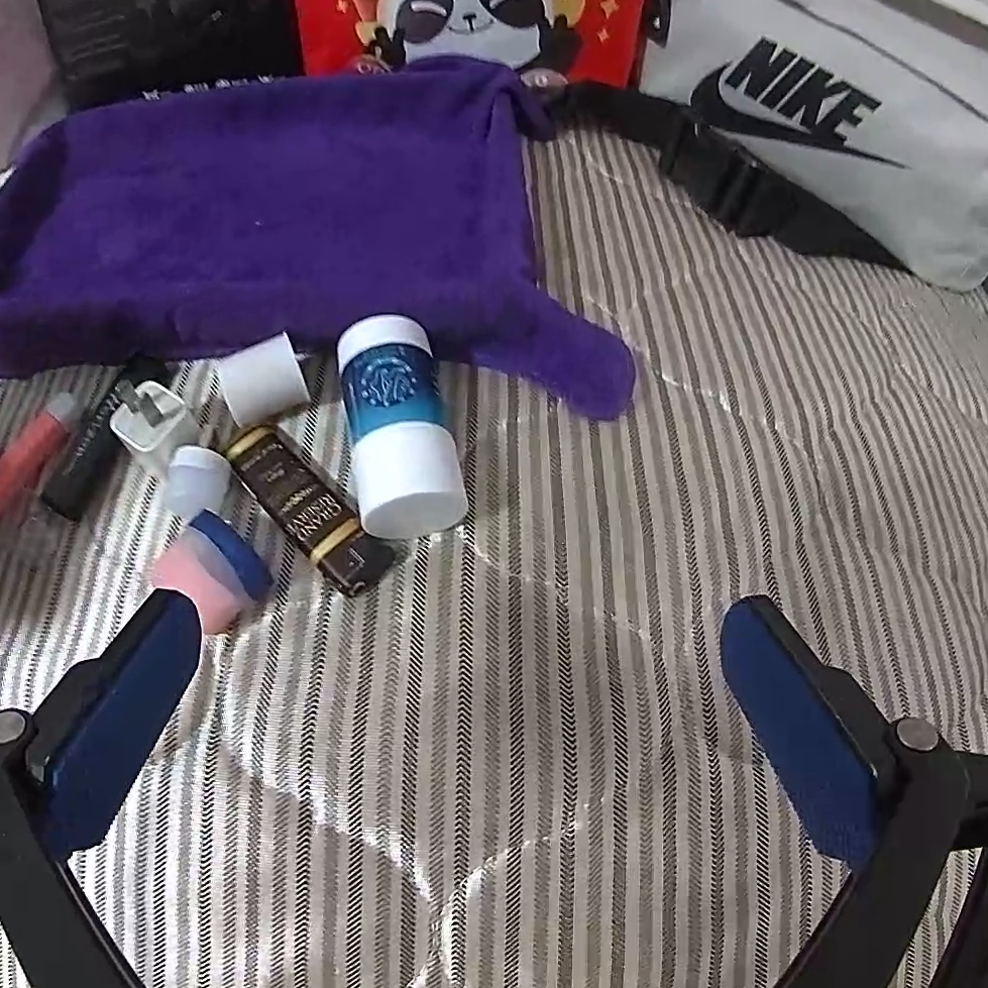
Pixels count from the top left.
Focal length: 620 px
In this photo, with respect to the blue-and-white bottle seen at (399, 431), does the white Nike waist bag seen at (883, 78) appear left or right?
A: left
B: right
B
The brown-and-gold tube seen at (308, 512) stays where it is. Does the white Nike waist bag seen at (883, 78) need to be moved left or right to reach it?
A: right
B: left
B
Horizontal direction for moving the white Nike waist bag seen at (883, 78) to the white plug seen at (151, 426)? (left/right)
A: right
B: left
B
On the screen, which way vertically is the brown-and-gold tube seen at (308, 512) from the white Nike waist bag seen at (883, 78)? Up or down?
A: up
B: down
B
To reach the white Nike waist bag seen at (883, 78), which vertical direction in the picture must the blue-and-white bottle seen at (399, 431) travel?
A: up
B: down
A
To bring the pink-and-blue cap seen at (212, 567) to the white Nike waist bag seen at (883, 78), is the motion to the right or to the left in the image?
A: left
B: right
B
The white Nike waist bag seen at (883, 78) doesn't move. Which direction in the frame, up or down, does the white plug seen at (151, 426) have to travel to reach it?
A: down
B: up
B
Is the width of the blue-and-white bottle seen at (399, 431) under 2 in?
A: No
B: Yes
B
